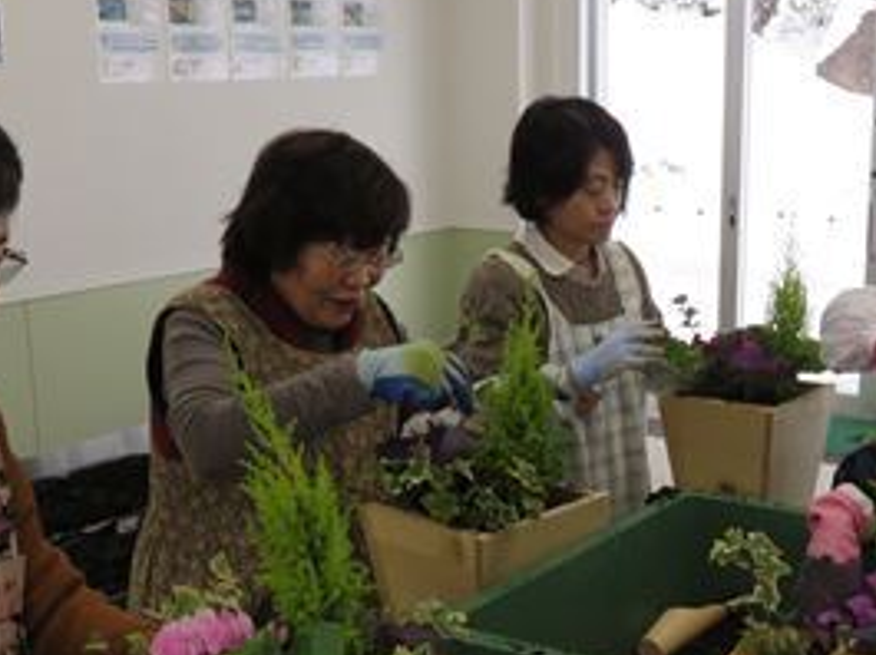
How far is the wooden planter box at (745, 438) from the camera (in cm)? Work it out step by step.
Endpoints: (665, 446), (826, 446)
True span ~ 25.1 cm
Apparent span = 826 - 665 = 161 px
Focal length ~ 1390 px
Depth = focal length * true span / apparent span = 1390 * 25.1 / 161 = 216.7 cm
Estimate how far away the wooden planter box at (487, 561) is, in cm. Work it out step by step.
Endpoints: (361, 529), (611, 522)
True span ~ 28.5 cm
Apparent span = sqrt((611 - 361)**2 + (529 - 522)**2) = 250 px
Depth = focal length * true span / apparent span = 1390 * 28.5 / 250 = 158.5 cm
